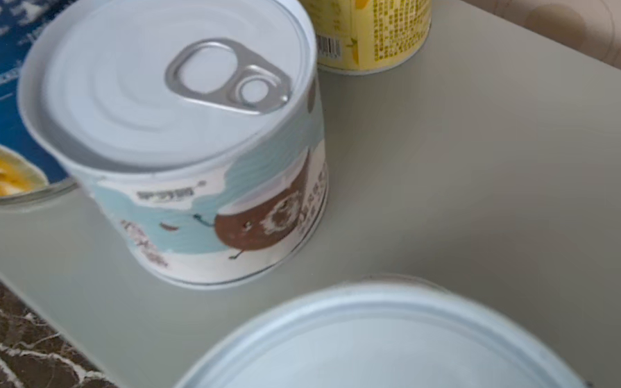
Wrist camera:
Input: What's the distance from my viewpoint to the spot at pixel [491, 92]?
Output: ~192 mm
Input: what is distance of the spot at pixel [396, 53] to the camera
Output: ~197 mm
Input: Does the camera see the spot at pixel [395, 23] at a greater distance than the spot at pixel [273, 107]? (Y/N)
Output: Y
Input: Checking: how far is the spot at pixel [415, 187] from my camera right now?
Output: ~173 mm
